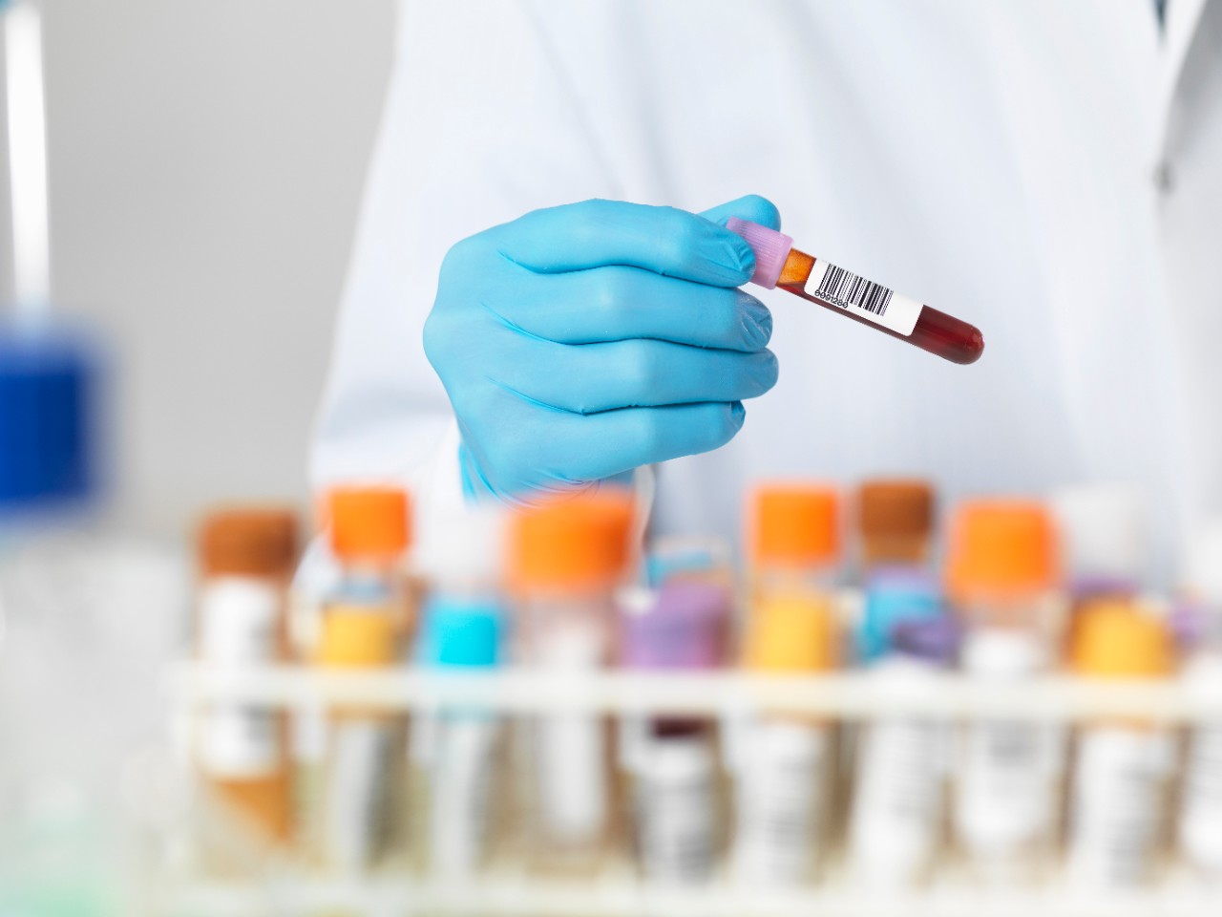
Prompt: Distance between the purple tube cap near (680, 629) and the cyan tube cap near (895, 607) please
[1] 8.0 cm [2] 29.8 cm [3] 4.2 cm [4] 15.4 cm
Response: 3

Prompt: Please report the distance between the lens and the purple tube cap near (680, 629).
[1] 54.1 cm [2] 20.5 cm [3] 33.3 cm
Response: 3

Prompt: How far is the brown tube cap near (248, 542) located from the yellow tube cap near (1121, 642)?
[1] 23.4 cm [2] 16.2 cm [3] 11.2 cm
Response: 2

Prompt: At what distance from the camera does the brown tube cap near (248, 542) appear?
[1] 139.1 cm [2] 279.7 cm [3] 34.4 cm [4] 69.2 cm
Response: 3

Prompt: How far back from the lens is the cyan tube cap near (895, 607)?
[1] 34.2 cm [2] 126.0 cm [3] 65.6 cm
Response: 1

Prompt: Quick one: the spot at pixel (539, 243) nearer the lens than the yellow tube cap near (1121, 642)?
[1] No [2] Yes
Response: 1

